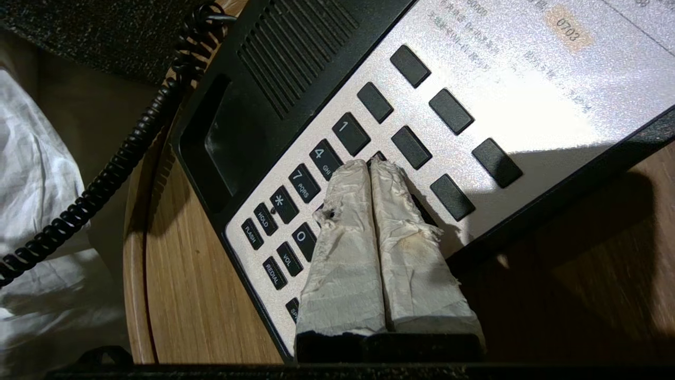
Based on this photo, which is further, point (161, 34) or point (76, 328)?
point (76, 328)

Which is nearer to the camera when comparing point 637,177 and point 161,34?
point 637,177

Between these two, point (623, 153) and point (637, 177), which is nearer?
point (623, 153)

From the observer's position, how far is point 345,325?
0.219ft

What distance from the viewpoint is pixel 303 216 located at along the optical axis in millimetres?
146

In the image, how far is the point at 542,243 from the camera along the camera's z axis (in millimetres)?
137

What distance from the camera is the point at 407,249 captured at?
0.082 m

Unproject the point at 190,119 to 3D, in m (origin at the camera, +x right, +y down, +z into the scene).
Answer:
(-0.081, -0.041, 0.187)

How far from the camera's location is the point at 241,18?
160 millimetres

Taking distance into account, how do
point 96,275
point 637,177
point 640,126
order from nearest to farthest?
point 640,126 < point 637,177 < point 96,275

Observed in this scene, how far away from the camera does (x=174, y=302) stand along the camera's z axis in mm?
242

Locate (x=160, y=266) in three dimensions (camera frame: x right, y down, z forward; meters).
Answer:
(-0.131, 0.055, 0.251)

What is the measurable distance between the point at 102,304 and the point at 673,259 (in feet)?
2.041

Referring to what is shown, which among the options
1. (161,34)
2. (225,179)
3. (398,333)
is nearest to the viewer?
(398,333)

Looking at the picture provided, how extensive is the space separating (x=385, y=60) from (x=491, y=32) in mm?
36

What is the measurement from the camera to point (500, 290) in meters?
0.144

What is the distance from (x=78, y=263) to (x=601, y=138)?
0.535m

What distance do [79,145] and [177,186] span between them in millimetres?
219

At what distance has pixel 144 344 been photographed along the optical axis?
0.832 feet

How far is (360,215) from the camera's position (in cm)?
9.2

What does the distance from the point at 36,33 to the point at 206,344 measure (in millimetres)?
306

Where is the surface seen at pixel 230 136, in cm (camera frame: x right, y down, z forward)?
(-5.8, -3.0, 18.3)

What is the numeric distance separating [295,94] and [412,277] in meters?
0.098
